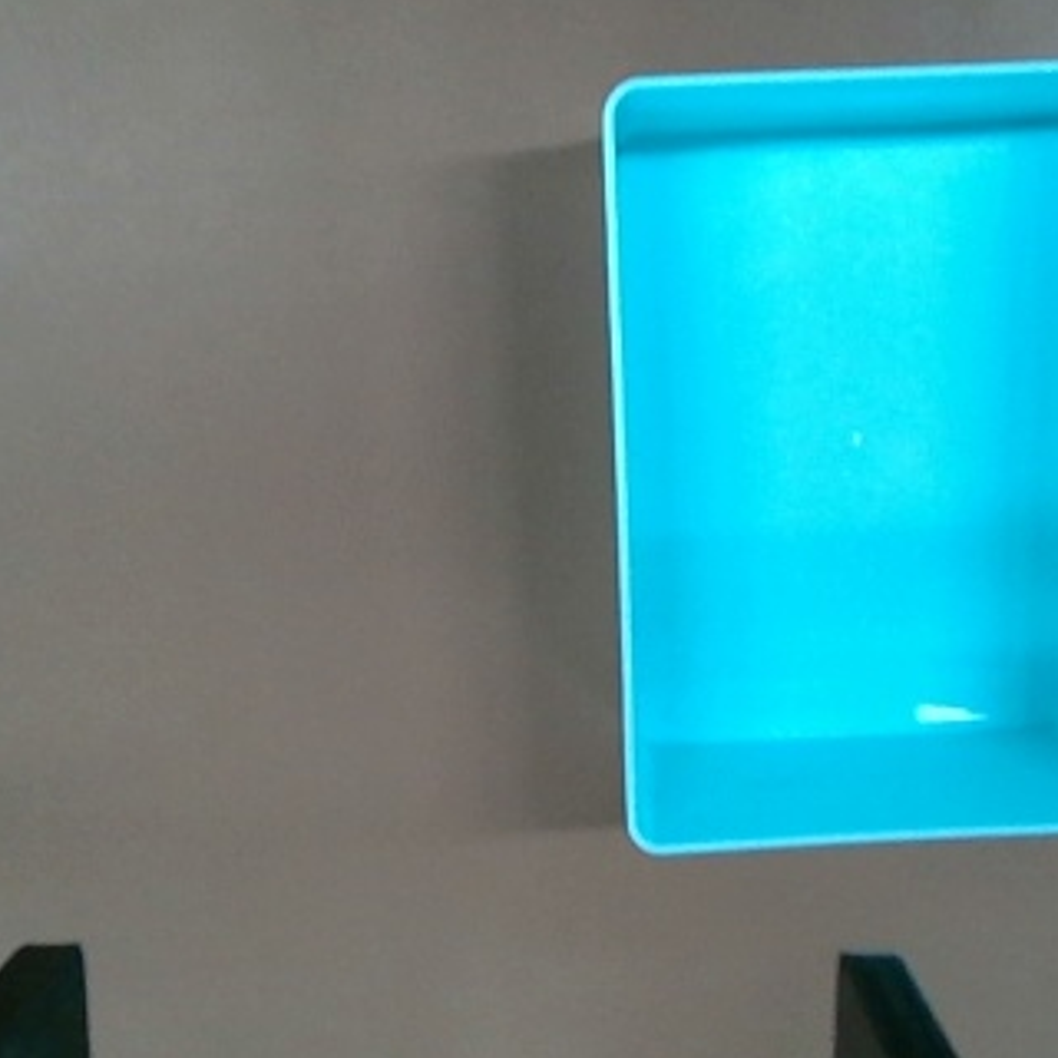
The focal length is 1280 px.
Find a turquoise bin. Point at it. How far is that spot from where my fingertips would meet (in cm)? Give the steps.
Where the fingertips would meet: pixel (472, 980), depth ≈ 16.4 cm
Turquoise bin: pixel (914, 292), depth ≈ 60.5 cm
Ahead = object depth − fingertip depth = 60.5 − 16.4 = 44.1 cm
Right of the fingertips ≈ 18.0 cm
Down from the fingertips ≈ -16.5 cm
Distance = √(ahead² + right² + down²) = √(44.1² + 18.0² + (-16.5)²) = 50.4 cm
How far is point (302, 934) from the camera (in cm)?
66.6
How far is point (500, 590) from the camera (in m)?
0.632
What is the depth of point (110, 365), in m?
0.609
